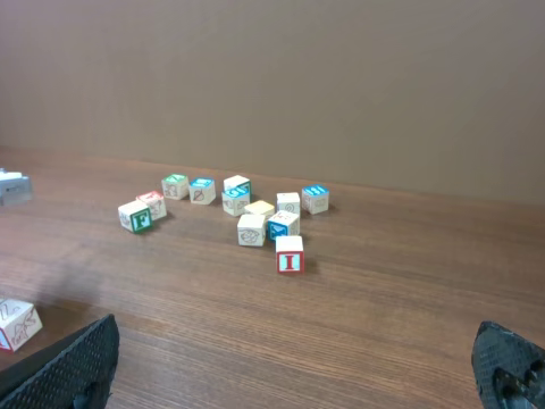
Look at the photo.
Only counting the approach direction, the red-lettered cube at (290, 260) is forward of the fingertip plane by 27.1 cm.
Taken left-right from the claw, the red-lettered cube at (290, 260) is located 0.9 cm to the left.
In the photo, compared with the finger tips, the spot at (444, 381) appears lower.
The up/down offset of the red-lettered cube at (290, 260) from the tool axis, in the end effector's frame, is 15.4 cm down.
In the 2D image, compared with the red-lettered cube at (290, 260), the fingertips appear lower.
